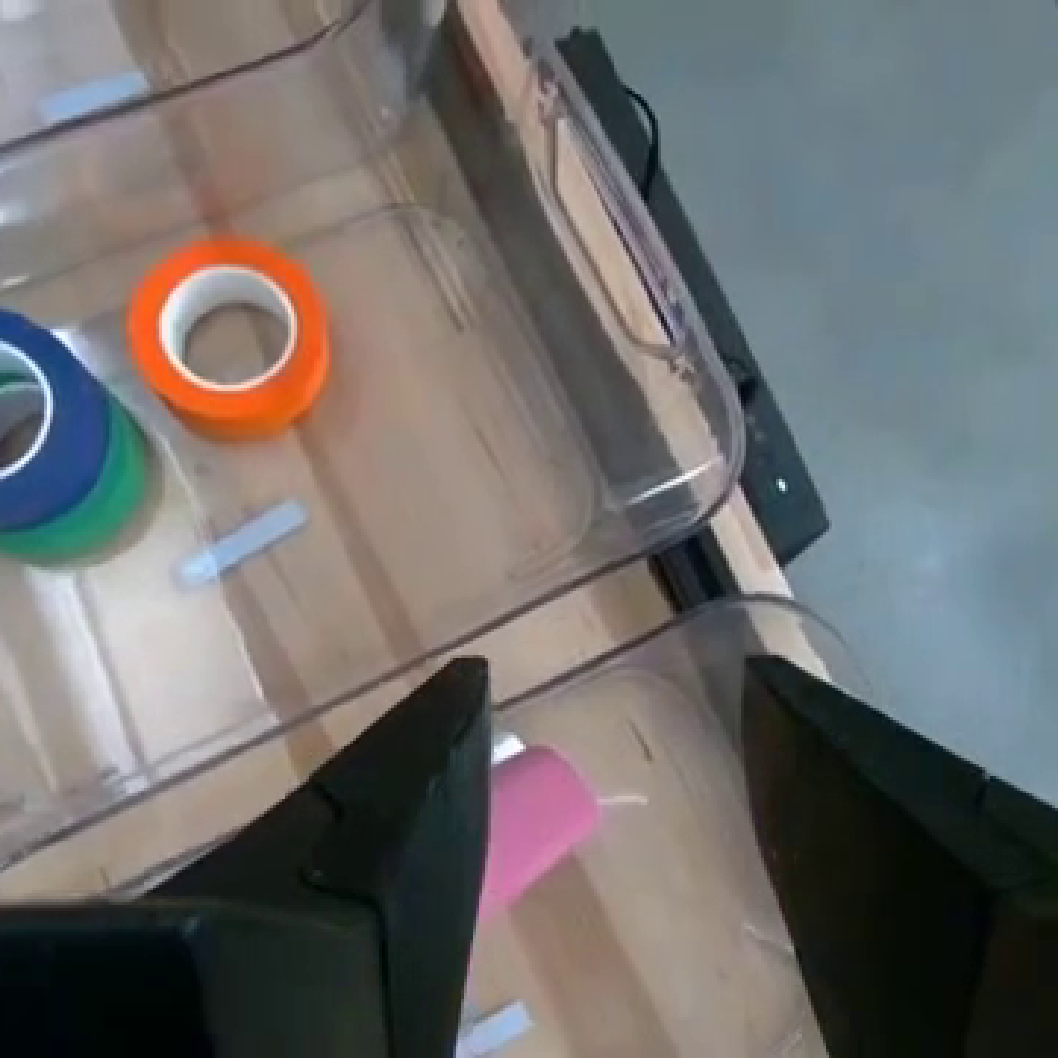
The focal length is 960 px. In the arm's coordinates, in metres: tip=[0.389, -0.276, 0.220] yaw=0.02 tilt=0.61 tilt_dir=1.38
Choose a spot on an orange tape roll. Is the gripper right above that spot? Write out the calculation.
Orange tape roll: at (230, 333)
Spot straight below the gripper: (472, 739)
Offset right in the picture ≈ -0.087 m
Offset up in the picture ≈ 0.138 m
Picture right, in the arm's axes = (cos(yaw), sin(yaw)) = (cos(0.02), sin(0.02)) = (1.000, 0.020)
Picture up, in the arm's axes = (-sin(yaw), cos(yaw)) = (-0.020, 1.000)
Move = offset right × picture right + offset up × picture up = -0.087 × (1.000, 0.020) + 0.138 × (-0.020, 1.000) = (-0.090, 0.136) m
Goal = tip + move = (0.389, -0.276) + (-0.090, 0.136) = (0.299, -0.140) m
Distance to move = √((-0.090)² + 0.136²) = 0.163 m
Lined up (within 0.02 m)? 0.163 ≥ 0.02, so no
